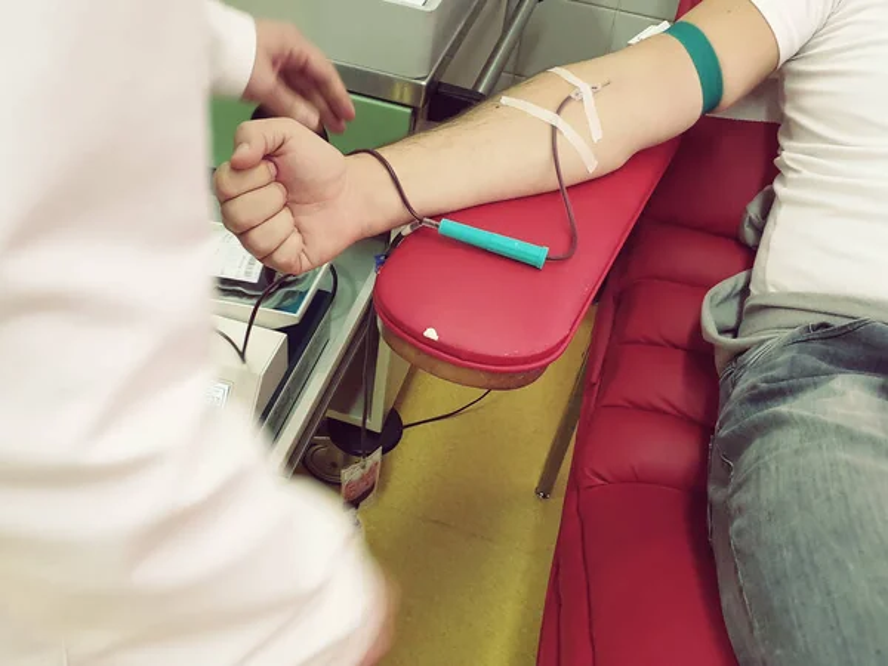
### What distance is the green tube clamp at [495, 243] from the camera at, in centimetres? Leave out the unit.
107.3

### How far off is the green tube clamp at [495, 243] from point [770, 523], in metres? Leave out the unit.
0.333

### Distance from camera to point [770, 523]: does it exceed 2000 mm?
no

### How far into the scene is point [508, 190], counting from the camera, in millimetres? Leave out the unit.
1139

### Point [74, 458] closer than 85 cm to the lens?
yes

